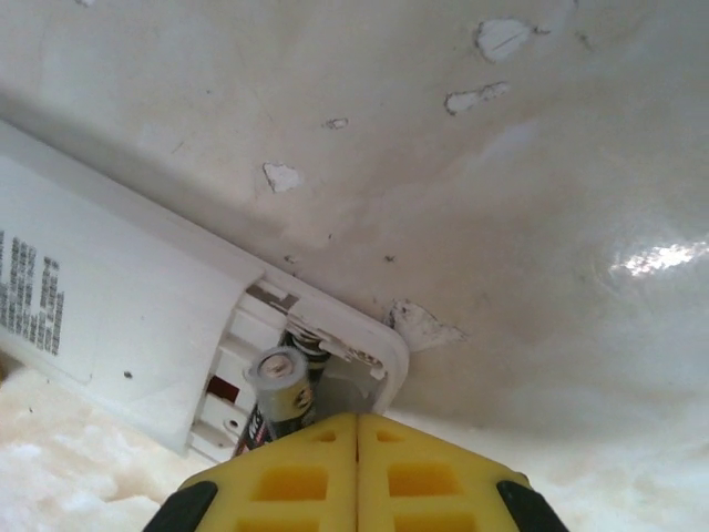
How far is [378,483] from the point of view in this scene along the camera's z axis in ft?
0.208

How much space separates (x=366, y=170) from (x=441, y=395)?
0.052 meters

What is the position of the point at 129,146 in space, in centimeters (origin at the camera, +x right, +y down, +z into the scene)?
(-5.1, -2.8, 9.7)

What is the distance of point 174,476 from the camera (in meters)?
0.130

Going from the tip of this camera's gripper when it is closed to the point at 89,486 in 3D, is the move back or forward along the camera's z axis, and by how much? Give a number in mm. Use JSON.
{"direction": "forward", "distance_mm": 50}

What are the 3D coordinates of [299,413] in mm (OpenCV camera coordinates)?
(-11, 28, 84)

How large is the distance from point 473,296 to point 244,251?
0.162 ft

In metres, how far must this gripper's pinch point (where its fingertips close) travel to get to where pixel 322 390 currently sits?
0.012

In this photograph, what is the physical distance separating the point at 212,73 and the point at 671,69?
0.264 ft

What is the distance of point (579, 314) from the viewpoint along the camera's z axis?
0.272 feet

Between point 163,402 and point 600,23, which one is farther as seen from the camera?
point 163,402

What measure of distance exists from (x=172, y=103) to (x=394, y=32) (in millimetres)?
48

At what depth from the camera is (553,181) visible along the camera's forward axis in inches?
3.02

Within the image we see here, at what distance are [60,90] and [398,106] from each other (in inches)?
3.03

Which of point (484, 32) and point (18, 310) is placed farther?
point (18, 310)

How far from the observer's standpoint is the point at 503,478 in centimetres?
6.4

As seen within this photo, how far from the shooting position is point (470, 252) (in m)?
0.085

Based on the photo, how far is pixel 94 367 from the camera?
98mm

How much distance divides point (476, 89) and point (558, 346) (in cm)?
5.2

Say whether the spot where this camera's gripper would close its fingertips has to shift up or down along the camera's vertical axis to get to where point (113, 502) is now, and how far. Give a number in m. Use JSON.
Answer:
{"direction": "down", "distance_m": 0.041}

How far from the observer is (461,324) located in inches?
3.54

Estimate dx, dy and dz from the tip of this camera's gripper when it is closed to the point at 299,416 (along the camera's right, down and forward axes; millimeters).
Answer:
(-11, -7, -9)

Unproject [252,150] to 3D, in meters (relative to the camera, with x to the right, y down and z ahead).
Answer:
(-0.021, -0.025, 0.090)

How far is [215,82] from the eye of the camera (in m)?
0.087
